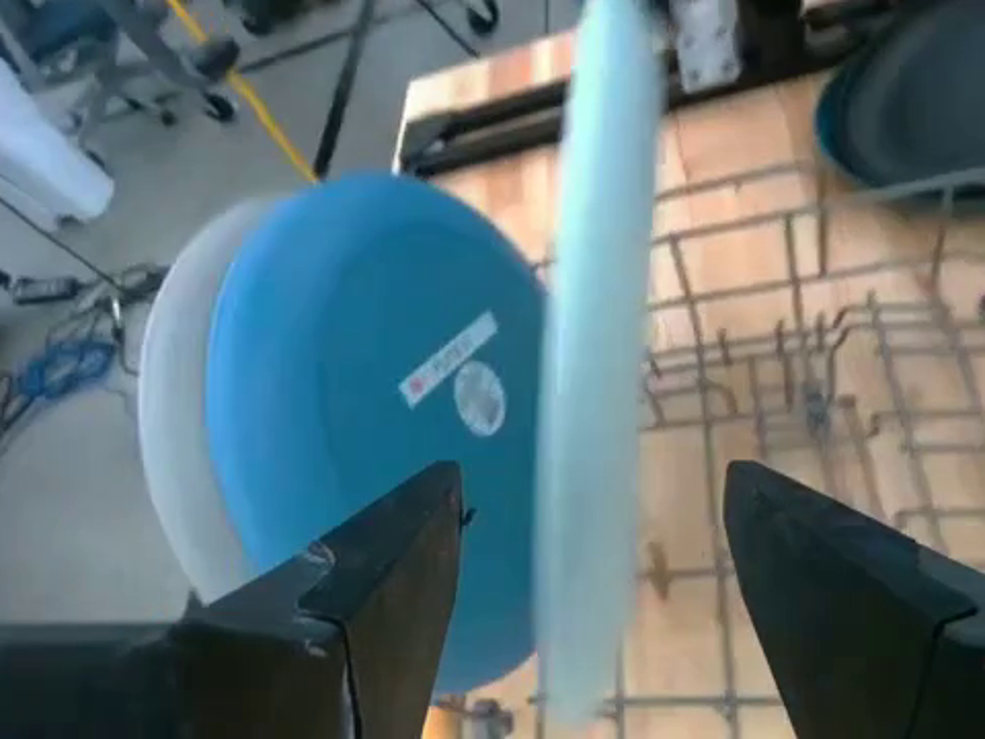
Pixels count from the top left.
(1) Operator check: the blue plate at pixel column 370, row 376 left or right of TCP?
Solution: Confirmed: left.
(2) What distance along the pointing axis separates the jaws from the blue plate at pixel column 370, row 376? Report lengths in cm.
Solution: That'd be 17.8 cm.
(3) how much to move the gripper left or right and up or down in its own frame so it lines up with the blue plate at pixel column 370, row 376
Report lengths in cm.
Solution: The gripper should go 8.7 cm to the left and 4.5 cm down.
